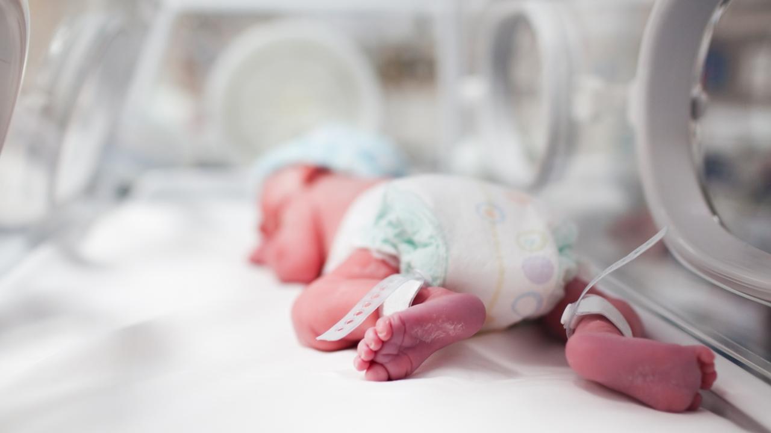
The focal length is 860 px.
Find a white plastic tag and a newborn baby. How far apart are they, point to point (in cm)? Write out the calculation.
White plastic tag: pixel (603, 274), depth ~ 42.6 cm
Newborn baby: pixel (459, 271), depth ~ 46.5 cm
Offset across the image ~ 6.7 cm
Depth offset = 46.5 - 42.6 = 3.9 cm
Straight-line distance = sqrt(offset across the image**2 + depth offset**2) = sqrt(6.7**2 + 3.9**2) = 7.8 cm
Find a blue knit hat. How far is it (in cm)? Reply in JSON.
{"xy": [336, 153], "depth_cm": 73.9}
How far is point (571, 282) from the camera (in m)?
0.488
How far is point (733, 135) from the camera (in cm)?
61.9
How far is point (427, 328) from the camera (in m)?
0.414
